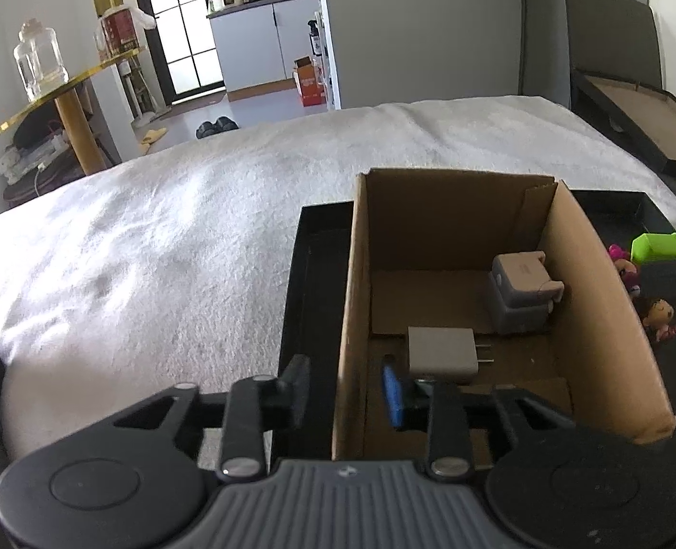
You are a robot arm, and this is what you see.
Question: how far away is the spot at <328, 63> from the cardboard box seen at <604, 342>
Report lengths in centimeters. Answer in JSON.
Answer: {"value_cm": 171.2}

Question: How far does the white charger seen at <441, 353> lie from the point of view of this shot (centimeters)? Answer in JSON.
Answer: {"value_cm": 21.8}

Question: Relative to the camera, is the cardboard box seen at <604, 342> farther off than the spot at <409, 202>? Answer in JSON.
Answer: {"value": false}

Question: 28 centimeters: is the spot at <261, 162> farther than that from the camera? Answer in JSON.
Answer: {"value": true}

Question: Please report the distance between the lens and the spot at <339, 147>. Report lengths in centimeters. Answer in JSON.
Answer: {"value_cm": 53.7}

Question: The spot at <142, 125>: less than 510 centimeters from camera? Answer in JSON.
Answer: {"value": true}

